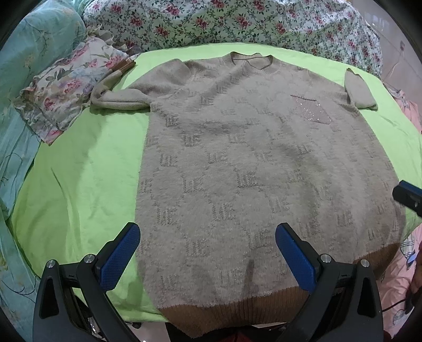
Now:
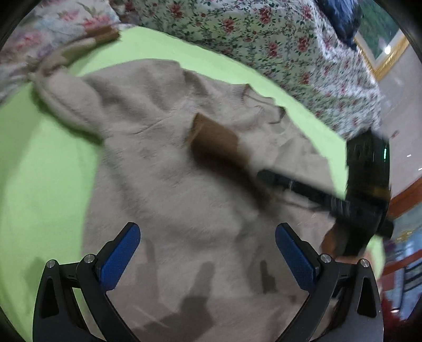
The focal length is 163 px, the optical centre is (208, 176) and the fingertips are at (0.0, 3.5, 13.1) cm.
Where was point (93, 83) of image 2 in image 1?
[133, 87]
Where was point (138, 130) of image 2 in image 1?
[169, 96]
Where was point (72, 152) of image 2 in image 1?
[133, 120]
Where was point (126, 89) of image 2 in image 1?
[154, 82]
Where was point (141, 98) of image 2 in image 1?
[165, 83]
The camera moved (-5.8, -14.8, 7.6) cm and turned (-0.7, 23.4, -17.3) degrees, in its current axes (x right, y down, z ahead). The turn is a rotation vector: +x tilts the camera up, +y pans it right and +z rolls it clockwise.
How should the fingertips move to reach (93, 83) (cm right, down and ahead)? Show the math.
In image 1: (133, 87)
Lens distortion: too large to triangulate
Depth ≈ 15.6 cm
Right of the camera ≈ -15.9 cm
Down from the camera ≈ -12.9 cm
Offset = (right, down, depth) - fingertips = (-15.9, -12.9, 15.6) - (0.0, 3.5, 13.1) = (-15.9, -16.4, 2.5) cm
Between the fingers? no
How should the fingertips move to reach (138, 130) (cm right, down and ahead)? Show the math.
In image 1: (169, 96)
Lens distortion: too large to triangulate
Depth ≈ 17.9 cm
Right of the camera ≈ -8.4 cm
Down from the camera ≈ -5.6 cm
Offset = (right, down, depth) - fingertips = (-8.4, -5.6, 17.9) - (0.0, 3.5, 13.1) = (-8.4, -9.1, 4.8) cm
Between the fingers? no
